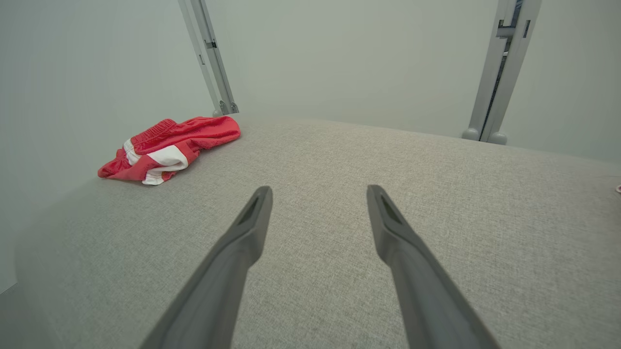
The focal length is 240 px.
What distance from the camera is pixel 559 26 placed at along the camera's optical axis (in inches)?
18.28

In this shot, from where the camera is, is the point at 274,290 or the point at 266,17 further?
the point at 266,17

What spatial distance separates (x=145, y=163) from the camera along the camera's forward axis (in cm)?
34.5

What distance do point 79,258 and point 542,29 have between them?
35.16 inches

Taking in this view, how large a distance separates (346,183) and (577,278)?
211 millimetres

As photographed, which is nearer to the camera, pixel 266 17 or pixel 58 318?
pixel 58 318

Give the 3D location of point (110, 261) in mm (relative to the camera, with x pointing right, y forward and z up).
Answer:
(-222, 259, -98)

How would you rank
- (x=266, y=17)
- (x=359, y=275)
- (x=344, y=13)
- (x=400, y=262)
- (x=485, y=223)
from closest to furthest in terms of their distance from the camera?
(x=400, y=262)
(x=359, y=275)
(x=485, y=223)
(x=344, y=13)
(x=266, y=17)

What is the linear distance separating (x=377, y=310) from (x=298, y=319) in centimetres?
5.9

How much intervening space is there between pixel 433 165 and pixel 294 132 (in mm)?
244

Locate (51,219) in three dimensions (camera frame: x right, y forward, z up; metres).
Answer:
(-0.392, 0.344, -0.069)

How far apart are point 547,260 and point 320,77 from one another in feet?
2.534

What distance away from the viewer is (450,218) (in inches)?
9.08

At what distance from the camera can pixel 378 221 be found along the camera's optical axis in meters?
0.091

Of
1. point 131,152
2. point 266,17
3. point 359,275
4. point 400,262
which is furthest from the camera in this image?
point 266,17

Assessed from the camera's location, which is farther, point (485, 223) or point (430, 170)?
point (430, 170)

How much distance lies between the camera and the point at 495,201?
242 millimetres

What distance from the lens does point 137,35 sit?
0.723 meters

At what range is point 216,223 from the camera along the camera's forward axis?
272mm

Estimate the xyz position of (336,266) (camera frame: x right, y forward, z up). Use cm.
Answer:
(2.3, 20.6, -8.0)

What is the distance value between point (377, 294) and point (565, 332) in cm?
12.1

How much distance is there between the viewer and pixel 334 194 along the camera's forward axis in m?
0.280

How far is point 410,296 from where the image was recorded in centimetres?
6.8
